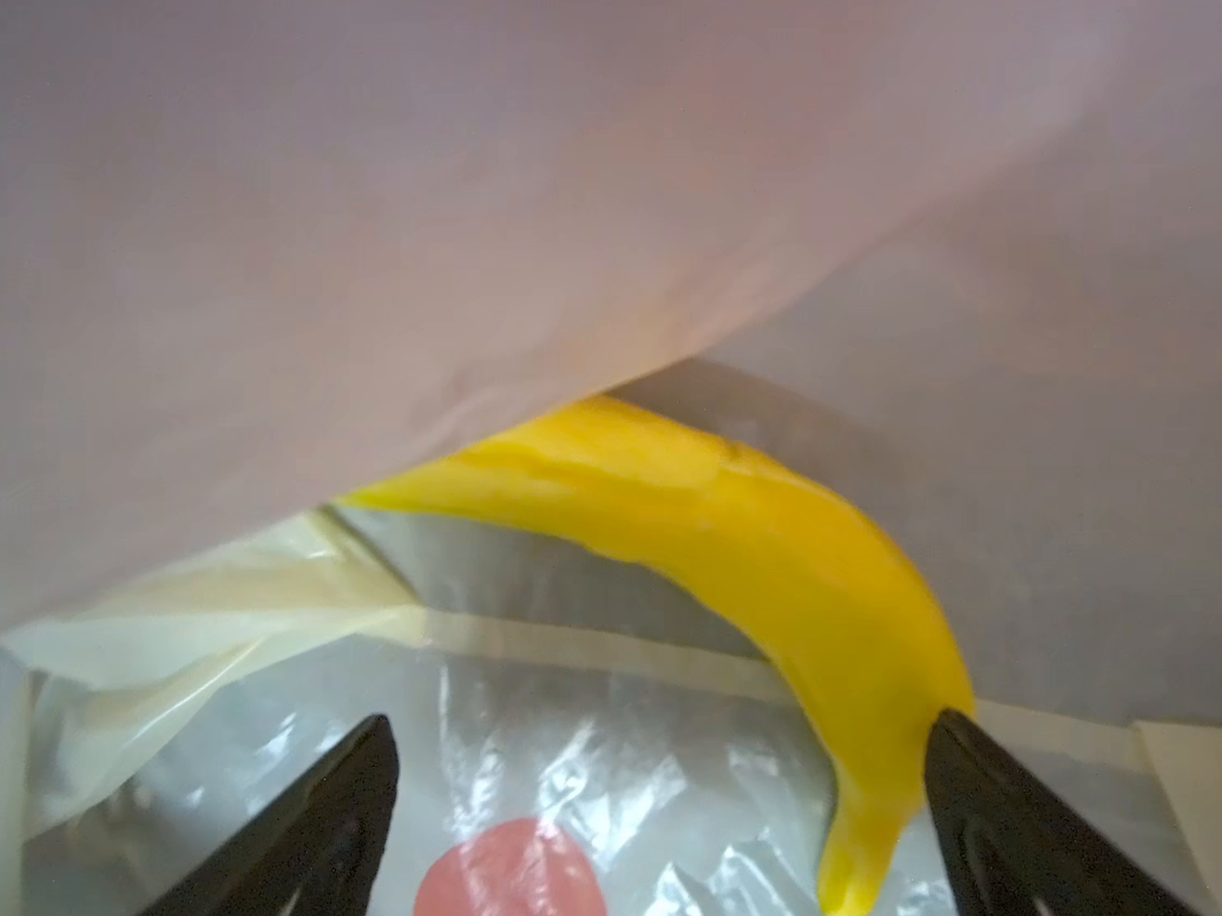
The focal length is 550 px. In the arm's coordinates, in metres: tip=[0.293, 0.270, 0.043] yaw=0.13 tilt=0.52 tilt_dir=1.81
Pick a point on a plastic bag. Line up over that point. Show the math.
Plastic bag: pixel (473, 209)
Spot straight below the gripper: (657, 677)
Error right in the image ≈ -0.042 m
Error up in the image ≈ 0.101 m
Image right, in the arm's axes = (cos(yaw), sin(yaw)) = (cos(0.13), sin(0.13)) = (0.992, 0.130)
Image up, in the arm's axes = (-sin(yaw), cos(yaw)) = (-0.130, 0.992)
Move = error right * image right + error up * image up = -0.042 * (0.992, 0.130) + 0.101 * (-0.130, 0.992) = (-0.055, 0.095) m
Goal = tip + move = (0.293, 0.270) + (-0.055, 0.095) = (0.238, 0.365) m
Distance to move = sqrt((-0.055)^2 + 0.095^2) = 0.110 m
Lined up before moving (within 0.02 m)? 0.110 >= 0.02, so no
